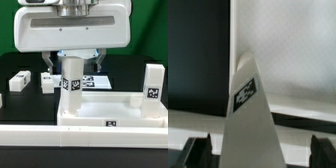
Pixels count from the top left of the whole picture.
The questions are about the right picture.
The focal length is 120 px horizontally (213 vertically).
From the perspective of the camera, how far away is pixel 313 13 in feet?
0.573

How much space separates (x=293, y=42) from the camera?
0.596 ft

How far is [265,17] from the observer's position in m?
0.173

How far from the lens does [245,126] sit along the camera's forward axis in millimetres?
69

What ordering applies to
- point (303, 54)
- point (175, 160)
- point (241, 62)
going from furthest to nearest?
point (175, 160) → point (303, 54) → point (241, 62)

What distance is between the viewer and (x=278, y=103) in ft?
0.606

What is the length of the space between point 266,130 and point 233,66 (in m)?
0.107

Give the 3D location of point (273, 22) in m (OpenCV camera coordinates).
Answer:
(0.030, -0.050, 0.175)

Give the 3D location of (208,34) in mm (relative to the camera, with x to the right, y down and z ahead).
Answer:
(-66, -40, 175)

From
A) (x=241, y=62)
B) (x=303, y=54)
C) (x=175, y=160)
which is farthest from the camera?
(x=175, y=160)

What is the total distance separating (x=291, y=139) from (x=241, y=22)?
0.128 m

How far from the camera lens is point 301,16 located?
17.5 centimetres

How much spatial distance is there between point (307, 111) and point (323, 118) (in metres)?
0.028

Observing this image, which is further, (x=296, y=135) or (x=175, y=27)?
(x=296, y=135)

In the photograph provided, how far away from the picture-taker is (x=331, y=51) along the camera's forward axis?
18.7 centimetres

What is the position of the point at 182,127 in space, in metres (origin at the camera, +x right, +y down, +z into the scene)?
(-0.102, 0.037, 0.172)

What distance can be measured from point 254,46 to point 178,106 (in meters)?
0.134

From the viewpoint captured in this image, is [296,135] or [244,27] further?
[296,135]

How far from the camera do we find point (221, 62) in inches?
7.24

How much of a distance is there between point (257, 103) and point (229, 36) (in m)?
0.117

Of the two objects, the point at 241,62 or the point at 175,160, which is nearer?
the point at 241,62

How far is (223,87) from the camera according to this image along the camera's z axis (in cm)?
19.1
